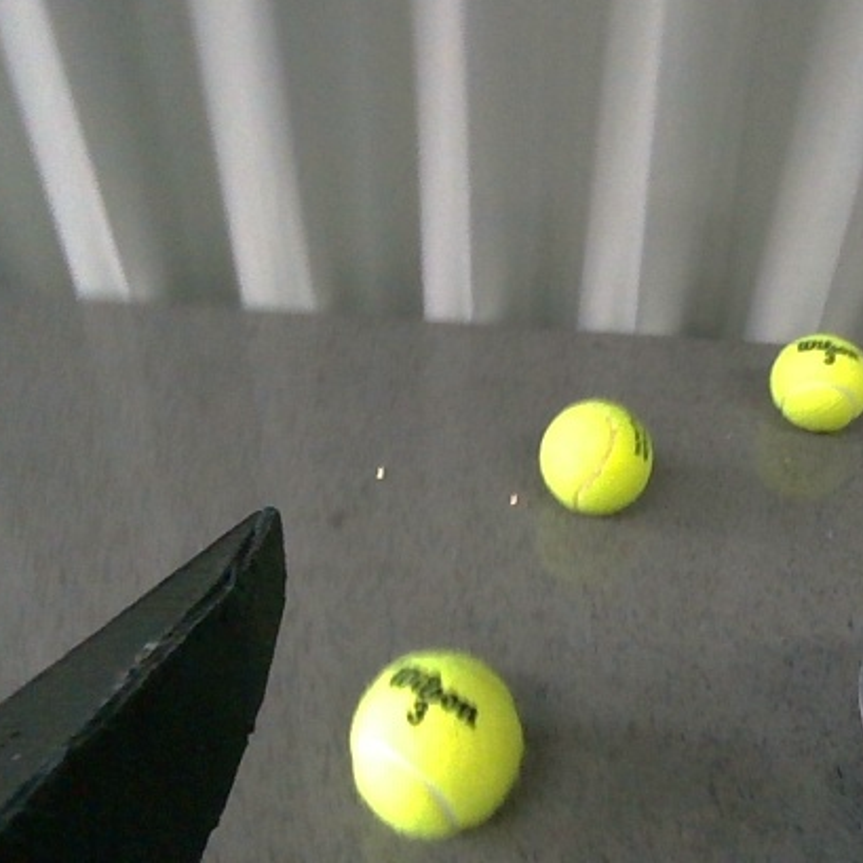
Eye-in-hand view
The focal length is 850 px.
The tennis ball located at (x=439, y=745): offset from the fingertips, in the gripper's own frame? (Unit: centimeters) left 4.7 centimeters, down 20.8 centimeters, forward 12.3 centimeters
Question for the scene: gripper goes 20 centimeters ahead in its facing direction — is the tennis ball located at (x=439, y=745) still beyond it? no
